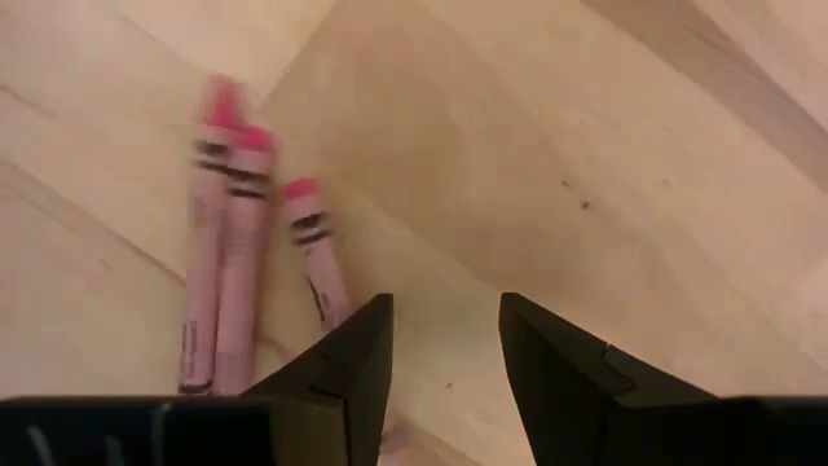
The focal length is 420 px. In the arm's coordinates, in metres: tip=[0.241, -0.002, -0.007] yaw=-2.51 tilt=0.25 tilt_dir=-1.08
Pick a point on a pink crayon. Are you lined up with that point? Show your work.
Pink crayon: at (208, 188)
Spot straight below the gripper: (450, 302)
Error right in the picture ≈ -0.062 m
Error up in the picture ≈ 0.030 m
Picture right, in the arm's axes = (cos(yaw), sin(yaw)) = (cos(-2.51), sin(-2.51)) = (-0.807, -0.590)
Picture up, in the arm's axes = (-sin(yaw), cos(yaw)) = (0.590, -0.807)
Move = error right × picture right + error up × picture up = -0.062 × (-0.807, -0.590) + 0.030 × (0.590, -0.807) = (0.068, 0.012) m
New position = tip + move = (0.241, -0.002) + (0.068, 0.012) = (0.309, 0.010) m
Length of the move = √(0.068² + 0.012²) = 0.069 m
Lined up (within 0.02 m)? 0.069 ≥ 0.02, so no
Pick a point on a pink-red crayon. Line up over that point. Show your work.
Pink-red crayon: at (249, 168)
Spot straight below the gripper: (450, 302)
Error right in the picture ≈ -0.051 m
Error up in the picture ≈ 0.035 m
Picture right, in the arm's axes = (cos(yaw), sin(yaw)) = (cos(-2.51), sin(-2.51)) = (-0.807, -0.590)
Picture up, in the arm's axes = (-sin(yaw), cos(yaw)) = (0.590, -0.807)
Move = error right × picture right + error up × picture up = -0.051 × (-0.807, -0.590) + 0.035 × (0.590, -0.807) = (0.062, 0.002) m
New position = tip + move = (0.241, -0.002) + (0.062, 0.002) = (0.303, 0.000) m
Length of the move = √(0.062² + 0.002²) = 0.062 m
Lined up before the move (within 0.02 m)? 0.062 ≥ 0.02, so no
